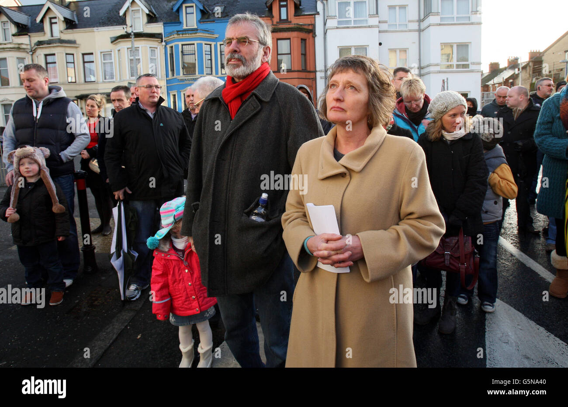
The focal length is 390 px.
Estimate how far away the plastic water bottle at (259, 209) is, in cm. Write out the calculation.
Edges: (267, 193), (253, 220)
Physical size ≈ 18.0 cm
Size in pixels = √((267 - 253)² + (220 - 193)²) = 30 px
Distance = focal length · physical size / size in pixels = 390 · 18.0 / 30 = 234.0 cm
